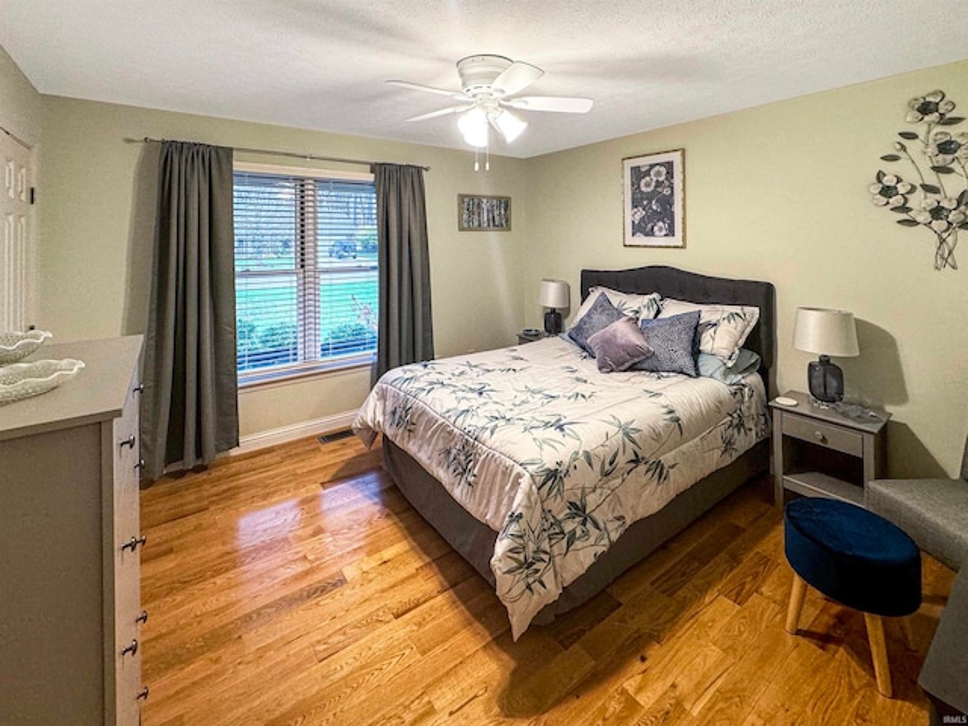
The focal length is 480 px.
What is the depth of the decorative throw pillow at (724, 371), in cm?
293.4
